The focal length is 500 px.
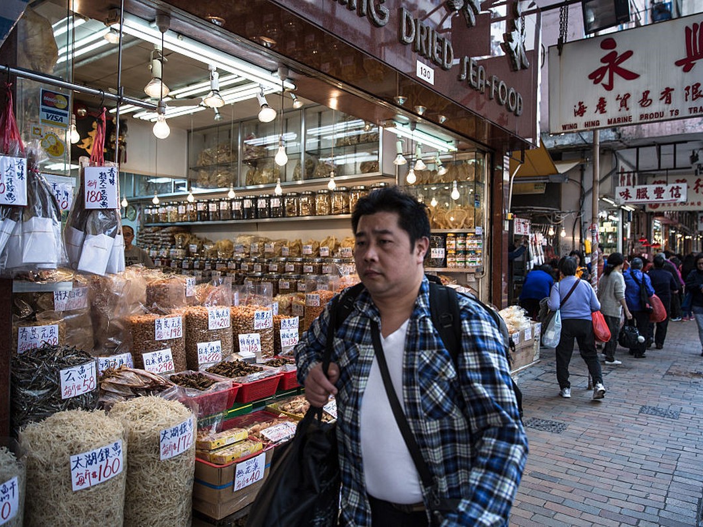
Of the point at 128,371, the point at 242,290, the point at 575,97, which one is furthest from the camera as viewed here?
the point at 575,97

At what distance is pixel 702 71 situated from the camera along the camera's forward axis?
6399 mm

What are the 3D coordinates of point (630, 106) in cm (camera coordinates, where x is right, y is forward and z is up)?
(390, 695, 219)

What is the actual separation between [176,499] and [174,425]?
0.35 m

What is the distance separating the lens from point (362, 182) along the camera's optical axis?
26.3 ft

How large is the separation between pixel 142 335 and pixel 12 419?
1031 mm

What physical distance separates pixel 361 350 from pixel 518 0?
5.65 metres

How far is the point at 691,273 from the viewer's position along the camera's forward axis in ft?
31.4

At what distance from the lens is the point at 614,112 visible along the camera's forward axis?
23.3 ft

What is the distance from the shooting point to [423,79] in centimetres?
441

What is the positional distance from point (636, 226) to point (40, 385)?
23.3 metres

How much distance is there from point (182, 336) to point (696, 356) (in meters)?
9.97

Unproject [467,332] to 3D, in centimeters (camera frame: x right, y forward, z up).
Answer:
(35, 150, -21)

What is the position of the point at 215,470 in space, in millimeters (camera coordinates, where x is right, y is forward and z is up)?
(-668, 2440, -1016)

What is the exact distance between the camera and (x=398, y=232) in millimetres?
1645

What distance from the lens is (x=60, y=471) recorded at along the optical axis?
190cm

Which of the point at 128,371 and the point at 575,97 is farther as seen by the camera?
the point at 575,97

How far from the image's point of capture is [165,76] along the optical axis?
282 inches

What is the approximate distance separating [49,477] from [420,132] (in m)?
5.41

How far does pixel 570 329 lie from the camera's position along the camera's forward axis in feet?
21.2

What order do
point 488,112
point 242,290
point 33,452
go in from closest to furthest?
point 33,452, point 242,290, point 488,112

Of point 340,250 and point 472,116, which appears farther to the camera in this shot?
point 340,250

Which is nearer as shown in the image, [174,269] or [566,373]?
[566,373]
